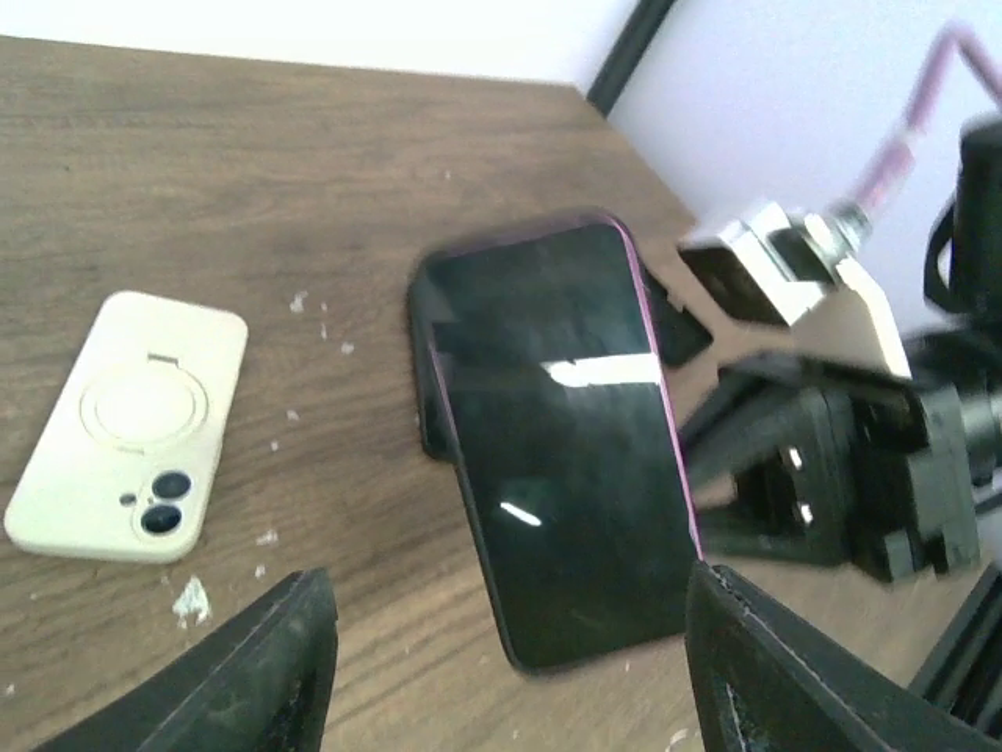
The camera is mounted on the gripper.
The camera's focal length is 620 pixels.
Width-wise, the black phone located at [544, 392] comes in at 3 inches.
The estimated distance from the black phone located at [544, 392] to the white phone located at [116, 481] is 8 inches.
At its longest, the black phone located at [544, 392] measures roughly 6 inches.
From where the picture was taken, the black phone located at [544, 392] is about 8 inches away.
